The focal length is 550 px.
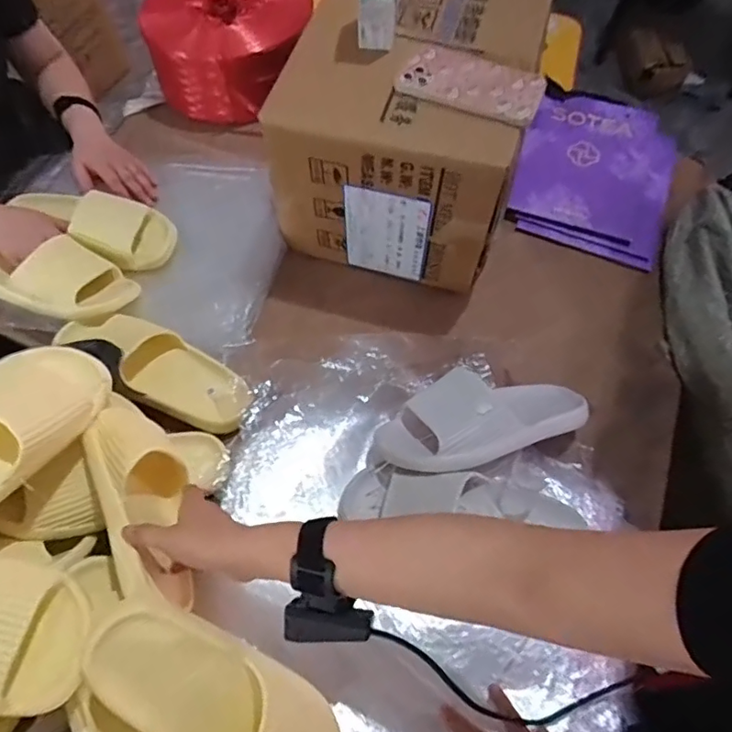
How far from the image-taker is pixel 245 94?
0.847 metres

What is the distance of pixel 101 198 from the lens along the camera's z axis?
74.3 centimetres

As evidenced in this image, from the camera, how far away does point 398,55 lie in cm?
62.2

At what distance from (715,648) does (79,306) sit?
0.725 m

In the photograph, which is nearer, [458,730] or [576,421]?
[458,730]

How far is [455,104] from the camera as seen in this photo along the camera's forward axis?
22.86 inches

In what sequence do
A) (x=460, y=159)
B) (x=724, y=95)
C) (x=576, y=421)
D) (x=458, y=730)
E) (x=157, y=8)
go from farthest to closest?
1. (x=724, y=95)
2. (x=157, y=8)
3. (x=576, y=421)
4. (x=460, y=159)
5. (x=458, y=730)

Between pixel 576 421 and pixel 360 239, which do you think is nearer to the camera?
pixel 576 421

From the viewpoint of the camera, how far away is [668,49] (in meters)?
1.366

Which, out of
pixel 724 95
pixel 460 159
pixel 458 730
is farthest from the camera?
pixel 724 95

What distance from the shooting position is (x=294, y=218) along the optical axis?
71.5 cm

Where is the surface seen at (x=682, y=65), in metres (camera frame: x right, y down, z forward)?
(0.770, -0.732, 1.335)

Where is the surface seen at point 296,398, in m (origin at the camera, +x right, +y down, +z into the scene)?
(-0.081, 0.038, 0.640)

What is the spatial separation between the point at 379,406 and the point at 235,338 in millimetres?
208

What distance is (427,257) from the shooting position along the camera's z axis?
713 mm

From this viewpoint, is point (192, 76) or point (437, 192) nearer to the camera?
point (437, 192)

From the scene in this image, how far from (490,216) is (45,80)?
760 mm

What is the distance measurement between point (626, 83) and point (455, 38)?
1.220m

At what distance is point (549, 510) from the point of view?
1.900ft

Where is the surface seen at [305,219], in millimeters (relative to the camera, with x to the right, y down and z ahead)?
(-79, -190, 711)

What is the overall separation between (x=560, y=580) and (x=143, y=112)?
36.69 inches

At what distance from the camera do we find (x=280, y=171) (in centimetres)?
64.2

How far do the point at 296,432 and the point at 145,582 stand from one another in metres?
0.220
